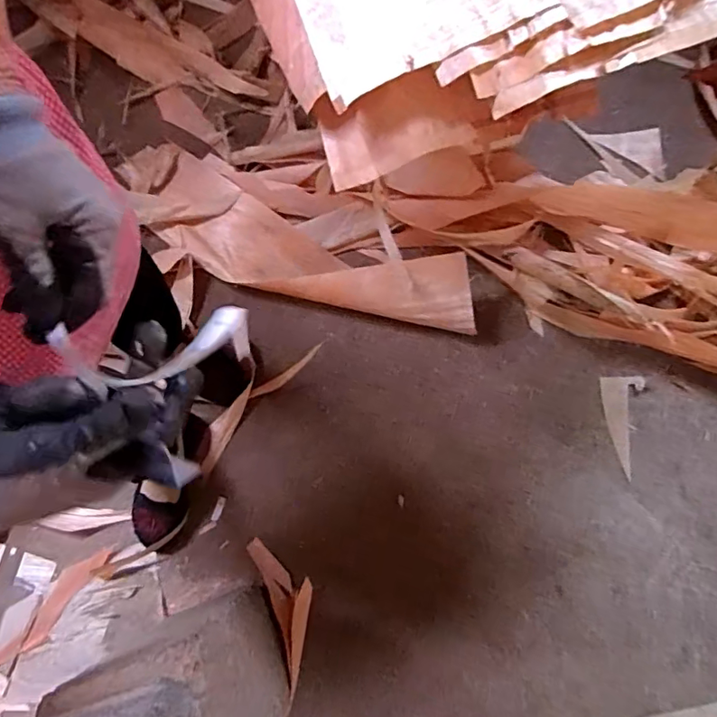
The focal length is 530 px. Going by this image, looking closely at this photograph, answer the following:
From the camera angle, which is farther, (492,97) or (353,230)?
(353,230)

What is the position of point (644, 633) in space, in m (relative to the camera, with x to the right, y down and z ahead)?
(0.492, 0.473, 0.904)

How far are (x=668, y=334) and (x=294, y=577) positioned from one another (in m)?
0.807

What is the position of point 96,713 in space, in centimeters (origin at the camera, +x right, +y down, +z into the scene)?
(-24.8, 33.6, 49.7)

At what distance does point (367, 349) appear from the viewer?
1.020 m

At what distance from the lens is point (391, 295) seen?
0.972 meters

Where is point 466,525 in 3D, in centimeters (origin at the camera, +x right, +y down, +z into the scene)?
(19.4, 29.9, 94.3)

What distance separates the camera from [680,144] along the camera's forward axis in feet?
3.641

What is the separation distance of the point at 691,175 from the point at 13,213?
4.004 ft

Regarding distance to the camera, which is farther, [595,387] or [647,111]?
[647,111]

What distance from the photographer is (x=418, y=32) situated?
433mm

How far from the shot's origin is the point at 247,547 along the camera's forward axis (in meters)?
0.951

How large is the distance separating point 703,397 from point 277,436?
804mm

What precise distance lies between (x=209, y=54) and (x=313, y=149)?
0.306 m

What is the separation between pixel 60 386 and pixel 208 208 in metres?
0.833

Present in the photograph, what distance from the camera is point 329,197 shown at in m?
1.053

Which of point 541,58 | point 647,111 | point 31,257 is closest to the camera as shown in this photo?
point 31,257

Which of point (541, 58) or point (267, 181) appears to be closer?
point (541, 58)

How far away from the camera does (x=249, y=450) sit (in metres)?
0.999

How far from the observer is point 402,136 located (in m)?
0.480

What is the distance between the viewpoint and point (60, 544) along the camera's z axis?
0.946 m

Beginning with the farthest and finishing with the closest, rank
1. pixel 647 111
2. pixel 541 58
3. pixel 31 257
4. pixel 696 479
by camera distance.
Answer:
pixel 647 111, pixel 696 479, pixel 541 58, pixel 31 257

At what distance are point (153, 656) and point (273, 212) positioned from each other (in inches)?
30.89
